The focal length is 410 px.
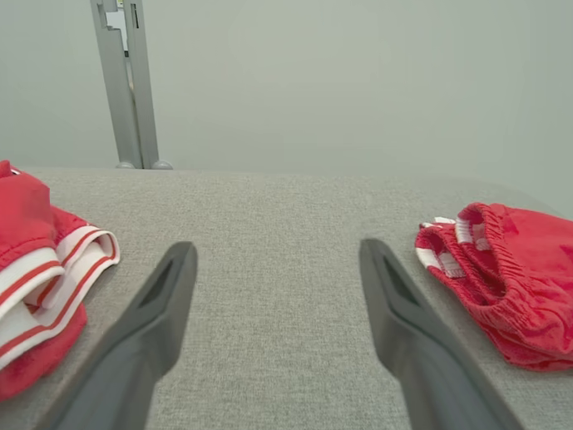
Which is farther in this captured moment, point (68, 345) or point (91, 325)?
point (91, 325)

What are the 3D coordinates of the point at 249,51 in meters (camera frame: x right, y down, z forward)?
(-0.061, -0.267, 0.669)

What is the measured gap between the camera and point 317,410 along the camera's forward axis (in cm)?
20.8

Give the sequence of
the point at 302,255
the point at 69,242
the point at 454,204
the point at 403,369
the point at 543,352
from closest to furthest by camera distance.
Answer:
the point at 403,369
the point at 543,352
the point at 69,242
the point at 302,255
the point at 454,204

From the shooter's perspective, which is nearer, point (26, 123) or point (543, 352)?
point (543, 352)

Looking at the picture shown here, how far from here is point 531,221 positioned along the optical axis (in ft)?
1.092

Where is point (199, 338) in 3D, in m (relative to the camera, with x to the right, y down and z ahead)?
(-0.052, 0.073, 0.238)

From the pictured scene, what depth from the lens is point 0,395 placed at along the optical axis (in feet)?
0.569

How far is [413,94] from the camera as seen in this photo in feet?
2.358

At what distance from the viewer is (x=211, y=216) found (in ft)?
1.167

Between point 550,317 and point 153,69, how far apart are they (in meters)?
0.656

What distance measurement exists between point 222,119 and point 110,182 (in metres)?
0.357

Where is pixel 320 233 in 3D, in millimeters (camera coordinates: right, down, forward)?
(28, 16, 345)

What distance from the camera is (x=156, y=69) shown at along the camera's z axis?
679mm

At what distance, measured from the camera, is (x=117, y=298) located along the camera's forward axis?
0.257m

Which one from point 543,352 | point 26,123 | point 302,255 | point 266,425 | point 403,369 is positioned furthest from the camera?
point 26,123

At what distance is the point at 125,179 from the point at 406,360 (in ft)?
1.294

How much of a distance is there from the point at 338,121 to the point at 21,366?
642 millimetres

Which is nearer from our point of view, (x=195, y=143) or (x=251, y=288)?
(x=251, y=288)

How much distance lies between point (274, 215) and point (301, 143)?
418 mm

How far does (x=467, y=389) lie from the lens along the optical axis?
0.220 feet

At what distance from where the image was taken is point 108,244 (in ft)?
0.928

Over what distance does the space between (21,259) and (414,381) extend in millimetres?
187
